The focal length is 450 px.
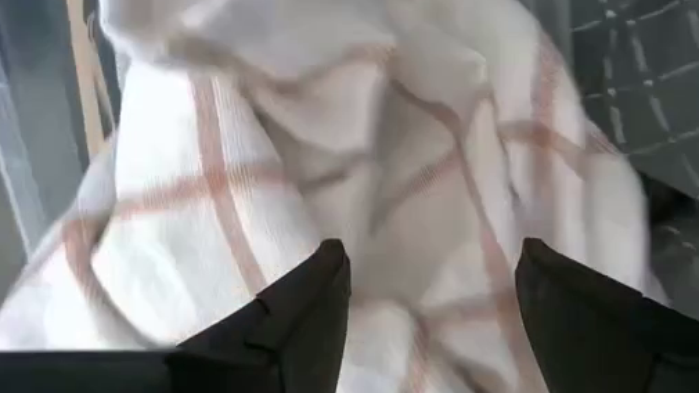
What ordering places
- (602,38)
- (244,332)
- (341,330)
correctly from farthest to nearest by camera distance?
(602,38) → (341,330) → (244,332)

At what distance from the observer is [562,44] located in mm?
222

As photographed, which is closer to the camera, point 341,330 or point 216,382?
point 216,382

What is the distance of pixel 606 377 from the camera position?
0.066 meters

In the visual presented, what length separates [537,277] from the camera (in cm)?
8.8

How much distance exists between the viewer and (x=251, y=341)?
0.207ft

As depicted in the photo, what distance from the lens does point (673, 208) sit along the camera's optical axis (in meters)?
0.235

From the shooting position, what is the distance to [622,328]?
0.061 m

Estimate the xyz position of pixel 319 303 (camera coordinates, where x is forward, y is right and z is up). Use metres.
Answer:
(0.077, -0.005, -0.018)

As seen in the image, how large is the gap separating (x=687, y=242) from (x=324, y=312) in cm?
23.1

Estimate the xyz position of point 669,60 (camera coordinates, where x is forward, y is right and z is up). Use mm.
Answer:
(222, 171, 73)

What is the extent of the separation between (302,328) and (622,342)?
0.153 ft

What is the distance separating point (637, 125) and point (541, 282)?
189 millimetres

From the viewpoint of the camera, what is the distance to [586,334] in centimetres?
7.1

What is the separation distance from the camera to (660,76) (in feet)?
0.732

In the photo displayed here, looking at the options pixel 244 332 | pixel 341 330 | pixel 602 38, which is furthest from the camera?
pixel 602 38

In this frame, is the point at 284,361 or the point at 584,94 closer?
the point at 284,361

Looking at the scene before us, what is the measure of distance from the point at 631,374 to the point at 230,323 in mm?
58

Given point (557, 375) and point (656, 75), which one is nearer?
point (557, 375)

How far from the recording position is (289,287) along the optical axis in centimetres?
8.1

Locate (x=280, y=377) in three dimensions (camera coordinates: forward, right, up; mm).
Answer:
(61, -9, -24)

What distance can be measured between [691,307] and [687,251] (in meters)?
0.029

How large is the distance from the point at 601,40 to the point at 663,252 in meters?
0.116
